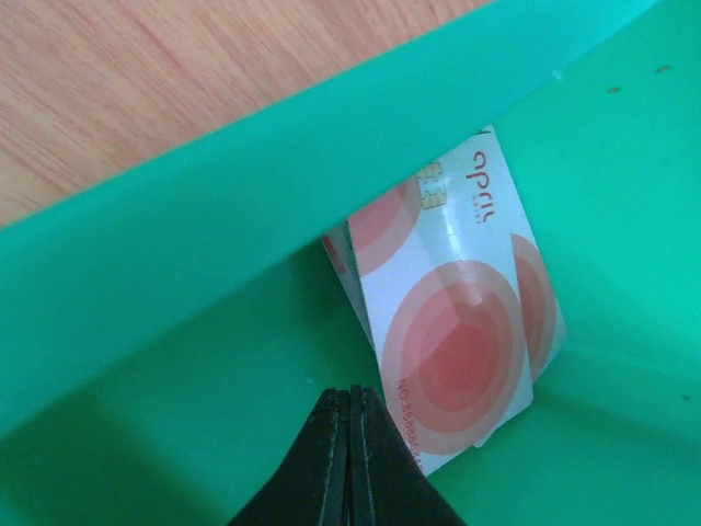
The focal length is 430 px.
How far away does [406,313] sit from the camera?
0.350 feet

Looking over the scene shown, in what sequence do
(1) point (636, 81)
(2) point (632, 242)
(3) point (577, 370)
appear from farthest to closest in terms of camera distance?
1. (3) point (577, 370)
2. (2) point (632, 242)
3. (1) point (636, 81)

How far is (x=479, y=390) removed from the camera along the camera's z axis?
12.2 cm

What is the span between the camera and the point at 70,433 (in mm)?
91

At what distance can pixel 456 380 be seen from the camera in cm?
11.7

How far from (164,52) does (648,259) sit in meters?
0.129

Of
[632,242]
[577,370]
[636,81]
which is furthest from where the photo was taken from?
[577,370]

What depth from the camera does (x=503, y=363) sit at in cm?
12.6

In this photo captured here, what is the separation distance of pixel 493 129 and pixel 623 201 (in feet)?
0.125

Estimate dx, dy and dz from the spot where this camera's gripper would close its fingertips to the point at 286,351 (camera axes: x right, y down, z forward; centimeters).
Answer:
(-1.7, -0.9, 2.0)

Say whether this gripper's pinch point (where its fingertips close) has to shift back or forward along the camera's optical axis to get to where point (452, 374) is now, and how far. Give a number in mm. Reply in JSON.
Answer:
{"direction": "forward", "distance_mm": 21}

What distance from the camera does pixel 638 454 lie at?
0.111 m

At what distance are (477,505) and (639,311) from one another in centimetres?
7.0

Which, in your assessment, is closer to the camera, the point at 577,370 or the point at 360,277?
the point at 360,277

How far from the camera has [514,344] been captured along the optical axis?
0.128m

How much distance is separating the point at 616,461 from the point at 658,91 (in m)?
0.091

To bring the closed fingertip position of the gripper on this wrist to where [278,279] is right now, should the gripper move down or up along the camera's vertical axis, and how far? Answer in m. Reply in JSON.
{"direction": "up", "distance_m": 0.028}

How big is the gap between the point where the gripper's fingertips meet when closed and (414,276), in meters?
0.036

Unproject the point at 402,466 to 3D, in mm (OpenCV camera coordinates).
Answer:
(8, 30, 61)

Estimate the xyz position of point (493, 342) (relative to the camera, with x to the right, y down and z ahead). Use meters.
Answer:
(0.042, 0.024, 0.123)

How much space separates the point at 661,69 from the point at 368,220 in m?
0.067

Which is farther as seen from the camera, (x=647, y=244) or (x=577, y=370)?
(x=577, y=370)

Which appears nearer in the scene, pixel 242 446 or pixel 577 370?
pixel 242 446

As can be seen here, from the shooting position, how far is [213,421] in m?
0.106

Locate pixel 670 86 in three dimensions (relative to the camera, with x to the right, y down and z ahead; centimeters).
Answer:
(6.6, -3.5, 8.6)

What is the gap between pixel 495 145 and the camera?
0.120 metres

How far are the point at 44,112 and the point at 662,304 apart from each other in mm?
154
